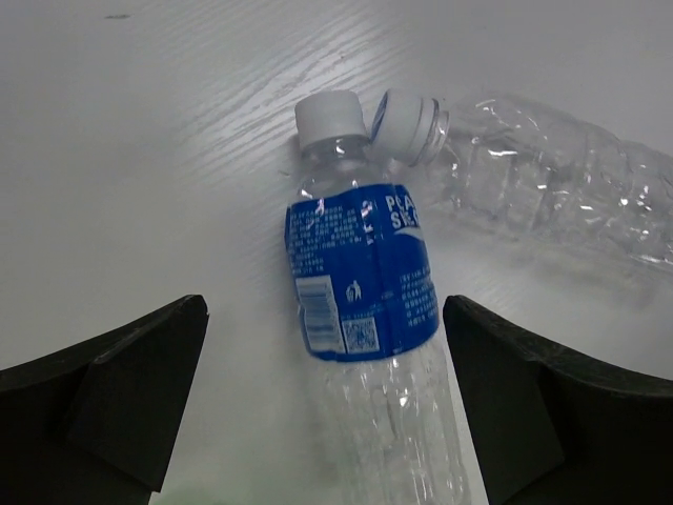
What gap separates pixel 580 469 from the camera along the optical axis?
0.224 feet

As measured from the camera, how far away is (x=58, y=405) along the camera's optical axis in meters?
0.07

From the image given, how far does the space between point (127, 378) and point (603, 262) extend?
0.27 metres

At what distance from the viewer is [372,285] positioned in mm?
160

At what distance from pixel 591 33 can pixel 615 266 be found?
0.14 meters

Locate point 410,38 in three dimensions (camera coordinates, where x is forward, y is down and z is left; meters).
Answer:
(0.220, -0.118, -0.038)

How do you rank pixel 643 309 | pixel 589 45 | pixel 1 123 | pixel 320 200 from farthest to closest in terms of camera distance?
pixel 643 309 > pixel 589 45 > pixel 1 123 > pixel 320 200

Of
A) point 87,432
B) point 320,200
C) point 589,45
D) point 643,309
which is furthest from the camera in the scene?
point 643,309

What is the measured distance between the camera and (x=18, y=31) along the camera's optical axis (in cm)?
18.6

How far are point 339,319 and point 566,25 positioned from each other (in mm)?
219

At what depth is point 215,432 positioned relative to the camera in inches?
8.47

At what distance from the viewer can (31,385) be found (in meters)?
0.07

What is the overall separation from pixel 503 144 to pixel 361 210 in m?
0.12

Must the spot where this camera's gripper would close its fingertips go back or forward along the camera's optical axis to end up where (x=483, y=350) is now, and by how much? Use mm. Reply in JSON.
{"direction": "back", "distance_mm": 36}

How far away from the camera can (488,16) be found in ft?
0.74

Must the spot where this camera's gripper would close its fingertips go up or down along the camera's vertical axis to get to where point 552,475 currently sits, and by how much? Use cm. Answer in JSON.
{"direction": "down", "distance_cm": 2.4}

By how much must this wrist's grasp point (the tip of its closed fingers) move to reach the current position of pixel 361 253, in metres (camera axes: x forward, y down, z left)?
(0.010, -0.018, -0.014)

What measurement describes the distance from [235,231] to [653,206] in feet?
0.68

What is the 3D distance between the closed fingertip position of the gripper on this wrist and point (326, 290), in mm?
16

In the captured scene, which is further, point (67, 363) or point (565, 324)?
point (565, 324)

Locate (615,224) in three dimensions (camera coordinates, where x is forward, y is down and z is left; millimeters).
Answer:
(206, -17, -140)

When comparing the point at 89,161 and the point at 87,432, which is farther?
the point at 89,161

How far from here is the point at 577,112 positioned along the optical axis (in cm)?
24.1

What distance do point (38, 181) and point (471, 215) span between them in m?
0.22

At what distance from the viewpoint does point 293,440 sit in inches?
8.80

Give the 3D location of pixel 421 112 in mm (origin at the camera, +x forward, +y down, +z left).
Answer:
(175, -62, -35)

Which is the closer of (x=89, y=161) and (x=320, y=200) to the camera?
(x=320, y=200)
